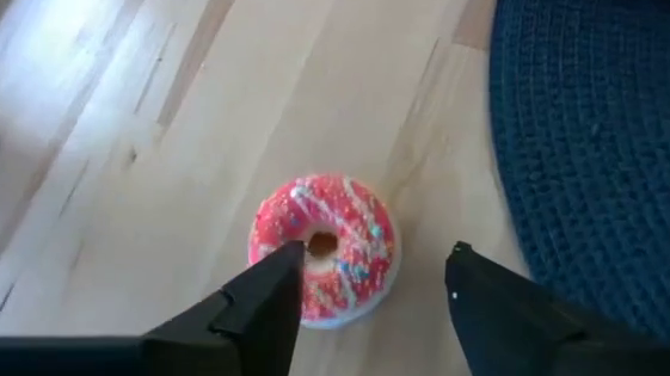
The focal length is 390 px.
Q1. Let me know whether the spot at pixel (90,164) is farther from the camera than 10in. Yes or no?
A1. No

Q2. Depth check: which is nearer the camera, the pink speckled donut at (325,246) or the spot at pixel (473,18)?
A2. The pink speckled donut at (325,246)

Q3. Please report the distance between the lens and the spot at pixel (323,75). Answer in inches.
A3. 6.3in

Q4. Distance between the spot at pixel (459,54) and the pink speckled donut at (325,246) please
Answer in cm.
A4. 9.1cm

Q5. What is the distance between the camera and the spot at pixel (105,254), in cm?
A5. 15.6cm

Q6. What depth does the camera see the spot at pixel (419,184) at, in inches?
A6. 5.5in

